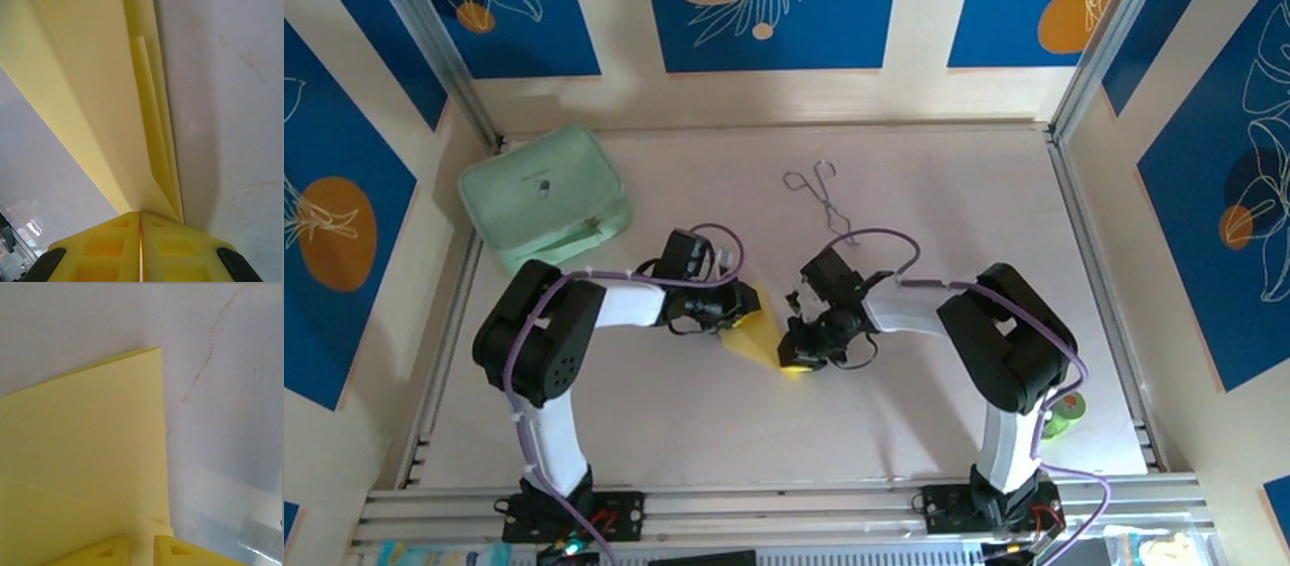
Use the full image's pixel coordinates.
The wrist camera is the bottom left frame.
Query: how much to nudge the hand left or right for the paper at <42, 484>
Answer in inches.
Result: left 0.8 in
